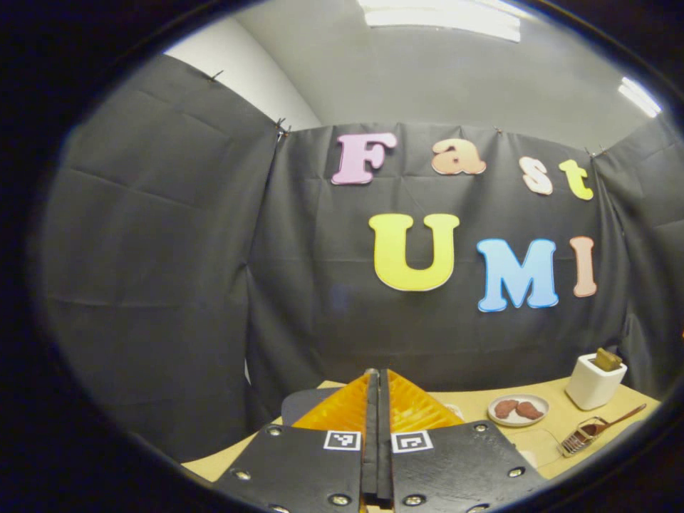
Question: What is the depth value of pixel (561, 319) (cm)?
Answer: Approximately 58.6 centimeters.

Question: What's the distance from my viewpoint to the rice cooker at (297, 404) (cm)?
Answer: Approximately 35.8 centimeters.

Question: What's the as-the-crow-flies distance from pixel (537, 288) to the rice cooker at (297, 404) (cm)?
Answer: Approximately 94.0 centimeters.

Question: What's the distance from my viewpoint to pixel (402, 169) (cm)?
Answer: Approximately 95.4 centimeters.

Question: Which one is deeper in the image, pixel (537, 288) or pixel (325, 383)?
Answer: Pixel (325, 383).

